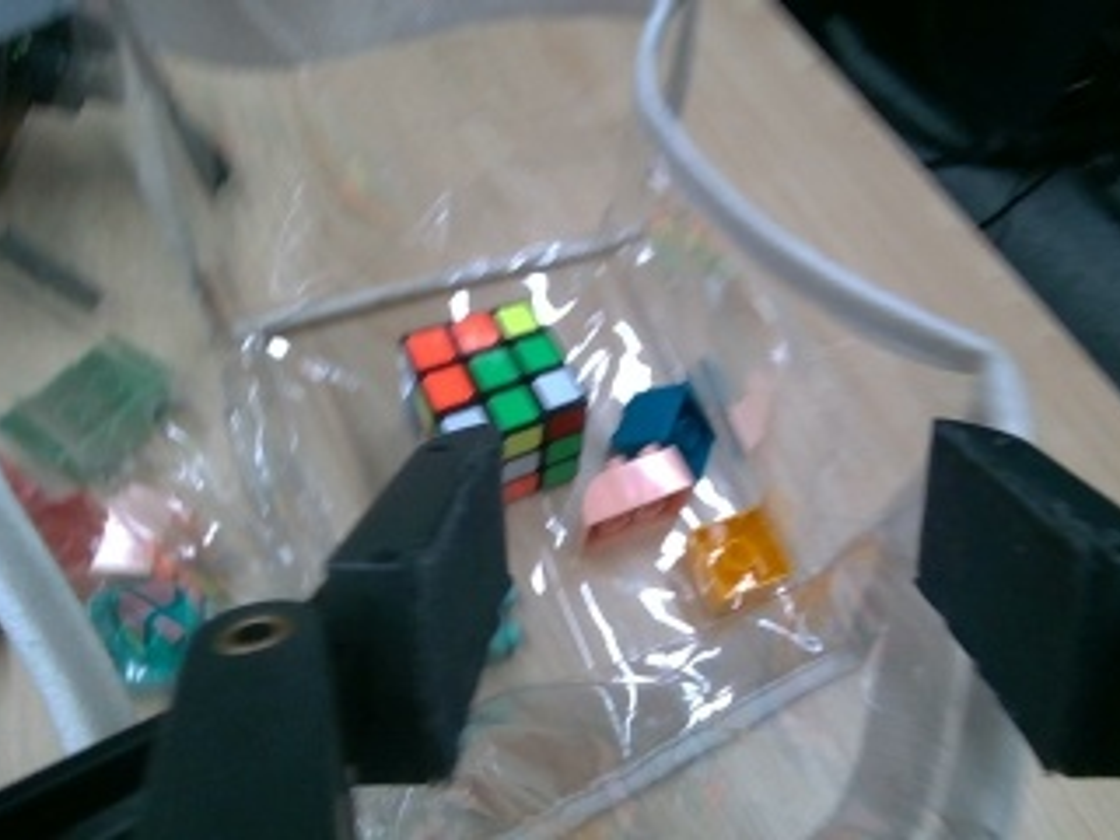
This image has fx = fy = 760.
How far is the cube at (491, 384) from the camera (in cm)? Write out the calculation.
Physical size ≈ 7.6 cm
Edges: (469, 316), (529, 495)
Apparent size = √((529 − 469)² + (495 − 316)²) = 189 px
Distance from the camera = focal length × physical size ÷ apparent size = 760 × 7.6 ÷ 189 = 30.6 cm
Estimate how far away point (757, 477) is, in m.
0.348
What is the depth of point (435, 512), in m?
0.077
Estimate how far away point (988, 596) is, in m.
0.084
